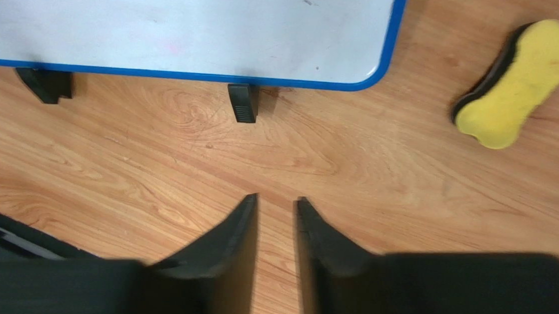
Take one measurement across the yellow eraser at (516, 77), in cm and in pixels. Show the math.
Physical size ≈ 3.5 cm
Edges: (497, 59), (542, 102)
Apparent size = sqrt((542 - 497)^2 + (102 - 59)^2) = 62 px
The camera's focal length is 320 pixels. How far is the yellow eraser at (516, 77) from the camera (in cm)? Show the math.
Distance = focal length * physical size / apparent size = 320 * 3.5 / 62 = 18.1 cm
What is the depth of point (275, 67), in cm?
18.8
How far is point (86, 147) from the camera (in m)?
0.267
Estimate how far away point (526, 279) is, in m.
0.032
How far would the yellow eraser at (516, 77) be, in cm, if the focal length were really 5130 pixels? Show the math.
Distance = focal length * physical size / apparent size = 5130 * 3.5 / 62 = 289.6 cm
